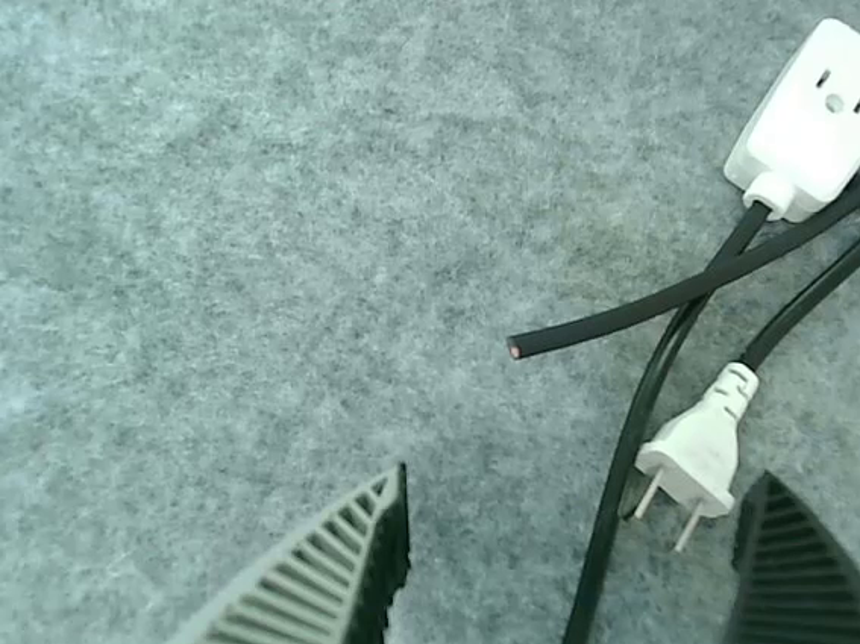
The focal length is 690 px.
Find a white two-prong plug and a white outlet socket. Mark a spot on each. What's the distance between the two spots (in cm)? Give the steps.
White two-prong plug: at (690, 459), depth ≈ 14.4 cm
White outlet socket: at (819, 114), depth ≈ 15.8 cm
Difference across the image ≈ 8.4 cm
Depth difference = 15.8 - 14.4 = 1.4 cm
Straight-line distance = √(difference across the image² + depth difference²) = √(8.4² + 1.4²) = 8.5 cm
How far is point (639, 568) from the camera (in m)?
0.154
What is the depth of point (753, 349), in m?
0.157
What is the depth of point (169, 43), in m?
0.152
